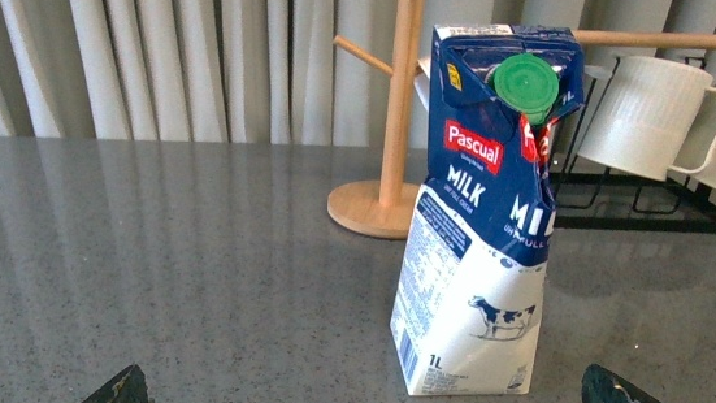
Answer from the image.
Which side of the cup, left or right from the camera's view, can a gripper come in from sideways with no risk of bumping the green cap at 524,81?
Answer: right
If someone looked at this image through the back of the sheet, on which side of the green cap at 524,81 would they see the cup, right or left?
Answer: left
Centered and lined up on top of the green cap at 524,81, would the cup extend past both ends of it?
Answer: yes
To describe the green cap at 524,81 compared to the cup in real life, which word is inaccurate, smaller or bigger?
Answer: bigger
Which side of the image, left or right, is nearer to the carton at 467,317?
Answer: right
Under the convention that brightness falls off with distance from the lens in a depth image, which object shows up more brightly, the green cap at 524,81 or the cup?
Answer: the green cap
